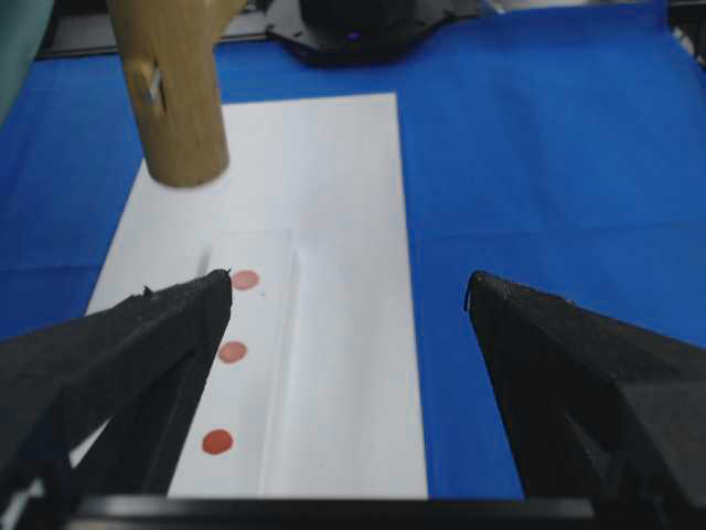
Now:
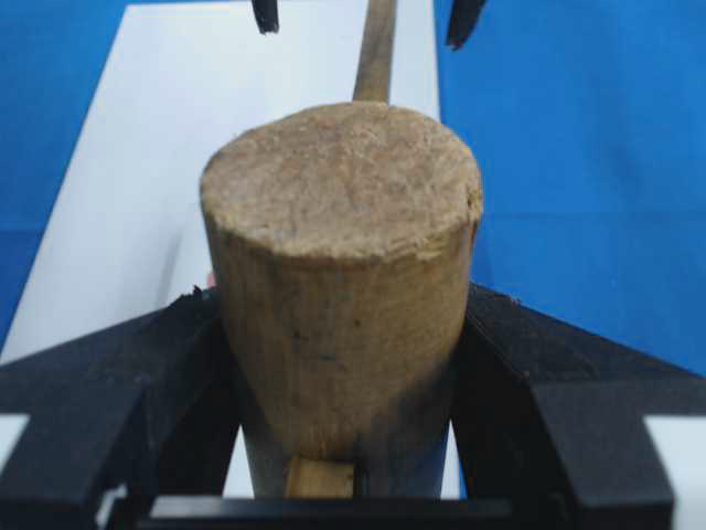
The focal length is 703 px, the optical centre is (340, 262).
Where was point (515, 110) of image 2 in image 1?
[460, 164]
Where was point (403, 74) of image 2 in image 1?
[373, 142]
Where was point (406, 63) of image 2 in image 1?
[376, 135]
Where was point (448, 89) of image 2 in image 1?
[408, 152]
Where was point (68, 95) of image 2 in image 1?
[113, 167]
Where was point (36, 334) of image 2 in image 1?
hidden
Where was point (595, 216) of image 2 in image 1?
[520, 231]
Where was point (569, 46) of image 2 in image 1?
[501, 119]
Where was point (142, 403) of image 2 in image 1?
on the gripper
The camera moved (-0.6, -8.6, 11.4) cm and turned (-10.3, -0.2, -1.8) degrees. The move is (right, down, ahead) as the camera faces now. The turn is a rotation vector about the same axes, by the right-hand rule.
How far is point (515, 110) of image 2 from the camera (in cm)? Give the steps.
In image 1: (460, 164)
Lens distortion: small
Corrected for the turn = (460, 164) rotated by (10.3, 0.2, 1.8) degrees = (473, 34)
Disparity in y = 34 - 110 = -76 px
Pixels from centre = 34 - 262 = -228 px
Depth = (focal length · move down - pixels from centre · move ahead) / disparity = (703 · (-8.6) - (-228) · 11.4) / (-76) = (-6045.8 - (-2599.2)) / (-76) = -3446.6 / (-76) = 45.4 cm
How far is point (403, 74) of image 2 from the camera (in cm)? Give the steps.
In image 1: (373, 142)
Lens distortion: small
Corrected for the turn = (373, 142) rotated by (10.3, 0.2, 1.8) degrees = (383, 8)
Disparity in y = 8 - 74 = -66 px
Pixels from centre = 8 - 262 = -254 px
Depth = (focal length · move down - pixels from centre · move ahead) / disparity = (703 · (-8.6) - (-254) · 11.4) / (-66) = (-6045.8 - (-2895.6)) / (-66) = -3150.2 / (-66) = 47.7 cm
